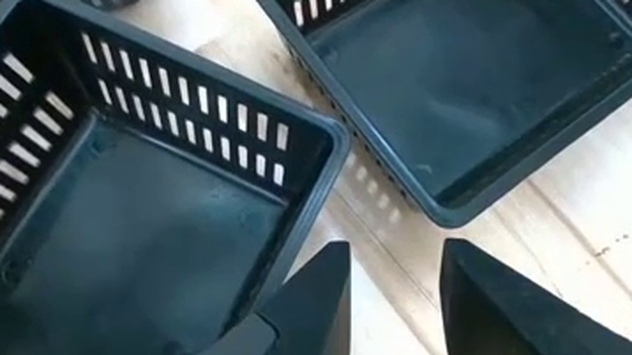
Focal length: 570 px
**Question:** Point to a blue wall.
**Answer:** not found

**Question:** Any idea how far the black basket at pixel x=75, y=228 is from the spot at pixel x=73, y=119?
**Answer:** about 4.2 cm

